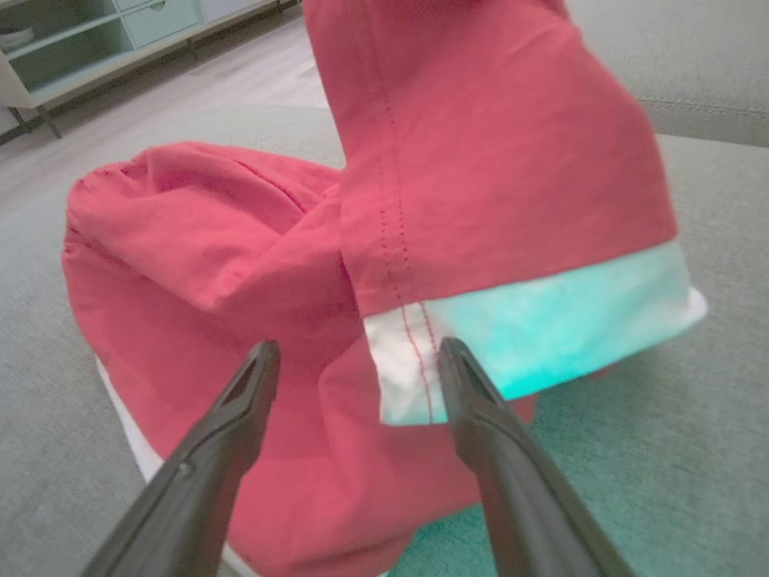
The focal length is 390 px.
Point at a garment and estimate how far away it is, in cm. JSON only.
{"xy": [485, 233], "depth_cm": 9.8}
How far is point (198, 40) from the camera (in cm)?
237.5
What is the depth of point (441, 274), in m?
0.101
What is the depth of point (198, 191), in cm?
15.0
